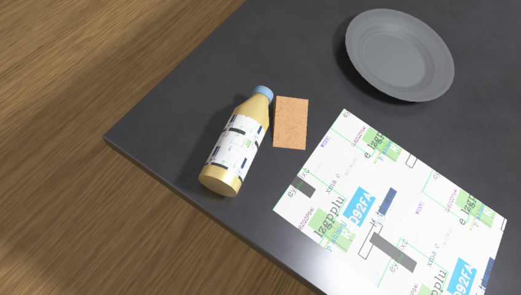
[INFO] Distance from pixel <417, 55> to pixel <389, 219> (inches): 12.8
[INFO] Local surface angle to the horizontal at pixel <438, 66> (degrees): 30
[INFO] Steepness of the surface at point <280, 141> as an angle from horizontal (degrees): 17
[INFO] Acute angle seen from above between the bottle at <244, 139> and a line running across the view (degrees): 68
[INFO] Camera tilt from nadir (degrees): 27
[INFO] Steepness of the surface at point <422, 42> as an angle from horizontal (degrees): 27
